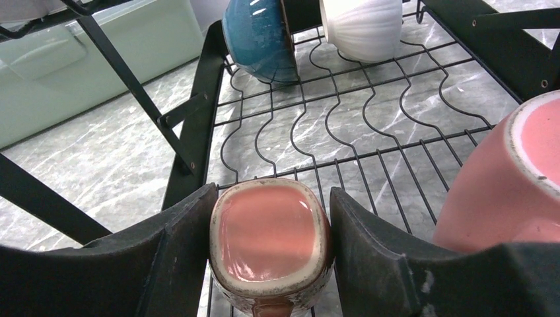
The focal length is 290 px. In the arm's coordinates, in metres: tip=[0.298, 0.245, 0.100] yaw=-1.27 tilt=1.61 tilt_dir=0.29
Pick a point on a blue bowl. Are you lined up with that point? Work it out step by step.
Blue bowl: pixel (257, 36)
Going straight down, the gripper lands at: (313, 262)
Error right in the image ~ -0.023 m
Error up in the image ~ 0.190 m
Image right, in the arm's axes = (cos(yaw), sin(yaw)) = (cos(-1.27), sin(-1.27)) = (0.296, -0.955)
Image up, in the arm's axes = (-sin(yaw), cos(yaw)) = (0.955, 0.296)
Move = error right * image right + error up * image up = -0.023 * (0.296, -0.955) + 0.190 * (0.955, 0.296) = (0.175, 0.078) m
New position = tip + move = (0.298, 0.245) + (0.175, 0.078) = (0.473, 0.323) m
Length of the move = sqrt(0.175**2 + 0.078**2) = 0.192 m
Lined up (within 0.02 m)? 0.192 >= 0.02, so no
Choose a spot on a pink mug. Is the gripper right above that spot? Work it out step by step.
Pink mug: pixel (271, 252)
Going straight down, the gripper lands at: (313, 262)
Error right in the image ~ 0.007 m (measured parallel to the ground, though from here the point appears left of the landing spot)
Error up in the image ~ -0.042 m (measured parallel to the ground, though from here the point appears above the landing spot)
Image right, in the arm's axes = (cos(yaw), sin(yaw)) = (cos(-1.27), sin(-1.27)) = (0.296, -0.955)
Image up, in the arm's axes = (-sin(yaw), cos(yaw)) = (0.955, 0.296)
Move = error right * image right + error up * image up = 0.007 * (0.296, -0.955) + (-0.042) * (0.955, 0.296) = (-0.038, -0.019) m
New position = tip + move = (0.298, 0.245) + (-0.038, -0.019) = (0.260, 0.226) m
Length of the move = sqrt((-0.038)**2 + (-0.019)**2) = 0.042 m
Lined up (within 0.02 m)? 0.042 >= 0.02, so no
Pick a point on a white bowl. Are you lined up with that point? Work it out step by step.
White bowl: pixel (362, 22)
Going straight down, the gripper lands at: (313, 262)
Error right in the image ~ 0.081 m
Error up in the image ~ 0.213 m
Image right, in the arm's axes = (cos(yaw), sin(yaw)) = (cos(-1.27), sin(-1.27)) = (0.296, -0.955)
Image up, in the arm's axes = (-sin(yaw), cos(yaw)) = (0.955, 0.296)
Move = error right * image right + error up * image up = 0.081 * (0.296, -0.955) + 0.213 * (0.955, 0.296) = (0.227, -0.014) m
New position = tip + move = (0.298, 0.245) + (0.227, -0.014) = (0.525, 0.231) m
Length of the move = sqrt(0.227**2 + (-0.014)**2) = 0.227 m
Lined up (within 0.02 m)? 0.227 >= 0.02, so no
